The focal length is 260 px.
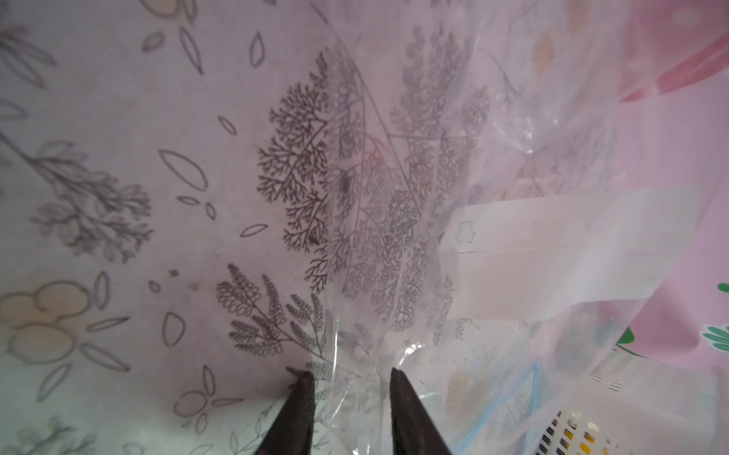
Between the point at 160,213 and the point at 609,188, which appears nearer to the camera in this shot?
the point at 160,213

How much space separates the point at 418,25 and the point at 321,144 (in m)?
0.053

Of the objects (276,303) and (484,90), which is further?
(484,90)

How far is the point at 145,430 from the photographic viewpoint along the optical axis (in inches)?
2.76

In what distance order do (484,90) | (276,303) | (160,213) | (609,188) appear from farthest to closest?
(609,188) > (484,90) > (276,303) > (160,213)

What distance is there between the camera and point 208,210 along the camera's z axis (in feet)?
0.215

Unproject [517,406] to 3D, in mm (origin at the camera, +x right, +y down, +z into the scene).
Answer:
(168, 159, 259)

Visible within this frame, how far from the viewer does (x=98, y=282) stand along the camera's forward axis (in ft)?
0.188

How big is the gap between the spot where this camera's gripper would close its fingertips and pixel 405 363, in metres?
0.047

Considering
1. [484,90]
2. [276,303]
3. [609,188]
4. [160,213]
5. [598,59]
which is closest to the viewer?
[160,213]

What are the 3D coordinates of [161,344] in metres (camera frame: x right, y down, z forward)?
(-0.051, 0.026, 0.067)

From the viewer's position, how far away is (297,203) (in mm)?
78

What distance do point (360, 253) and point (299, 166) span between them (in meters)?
0.038

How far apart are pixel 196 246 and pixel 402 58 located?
0.084 metres

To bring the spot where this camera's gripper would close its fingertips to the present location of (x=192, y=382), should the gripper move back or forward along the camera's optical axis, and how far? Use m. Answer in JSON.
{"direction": "back", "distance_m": 0.020}

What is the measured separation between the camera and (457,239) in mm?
129

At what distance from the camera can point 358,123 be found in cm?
8.3

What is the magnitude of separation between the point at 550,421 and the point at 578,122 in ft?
0.884

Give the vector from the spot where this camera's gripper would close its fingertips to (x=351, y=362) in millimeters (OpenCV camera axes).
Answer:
(0, -2, 15)

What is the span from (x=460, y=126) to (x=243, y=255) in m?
0.099

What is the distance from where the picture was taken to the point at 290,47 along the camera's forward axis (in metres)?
0.067

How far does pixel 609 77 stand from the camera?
0.183 meters

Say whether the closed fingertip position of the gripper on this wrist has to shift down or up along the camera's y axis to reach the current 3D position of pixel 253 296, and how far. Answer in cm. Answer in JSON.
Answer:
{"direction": "up", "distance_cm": 3.5}

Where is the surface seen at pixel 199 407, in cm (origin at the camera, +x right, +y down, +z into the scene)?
(-4.7, 4.8, 7.7)

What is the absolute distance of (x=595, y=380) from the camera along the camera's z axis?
0.259 m

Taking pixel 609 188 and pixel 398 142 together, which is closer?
pixel 398 142
